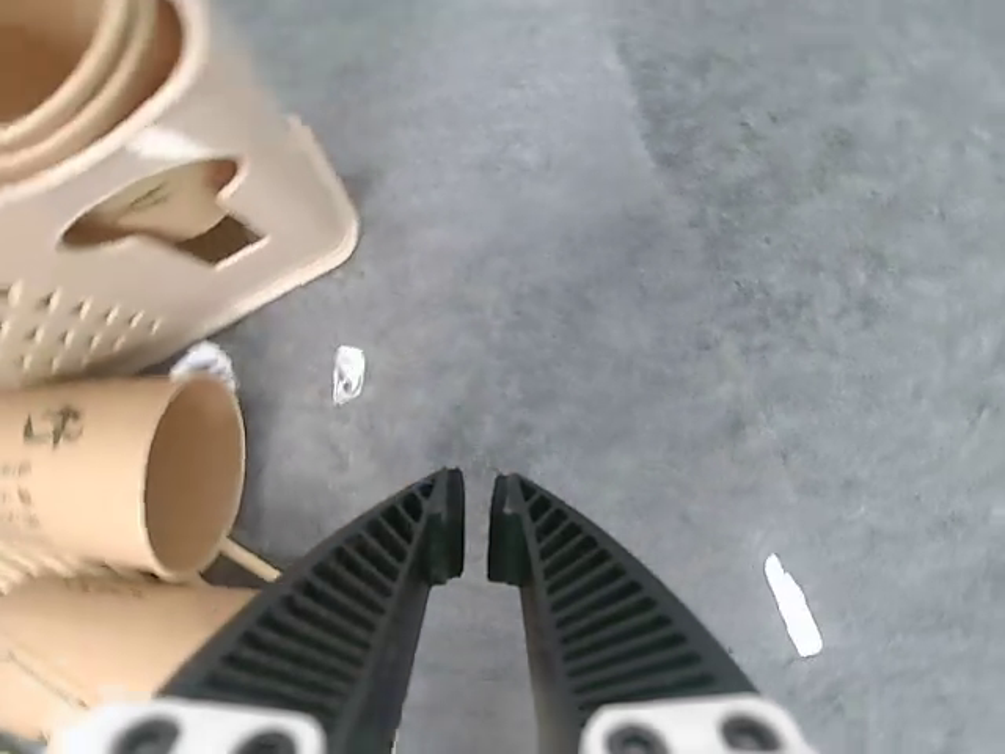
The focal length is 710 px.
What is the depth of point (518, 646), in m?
0.290
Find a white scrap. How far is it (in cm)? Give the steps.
Location: (790, 597)
Endpoints: (771, 556), (814, 655)
Size in the image = sqrt((814 - 771)^2 + (655 - 556)^2) = 108 px
Real size: about 4.4 cm
Depth = focal length * real size / size in the image = 710 * 4.4 / 108 = 28.9 cm
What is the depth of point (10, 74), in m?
0.182
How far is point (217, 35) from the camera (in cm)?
14.8
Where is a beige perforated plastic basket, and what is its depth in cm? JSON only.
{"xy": [127, 259], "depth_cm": 20.3}
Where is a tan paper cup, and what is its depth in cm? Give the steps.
Location: (123, 470)
Endpoints: (122, 380), (122, 566)
Size in the image = 566 - 380 = 186 px
Real size: about 6.2 cm
Depth = focal length * real size / size in the image = 710 * 6.2 / 186 = 23.7 cm
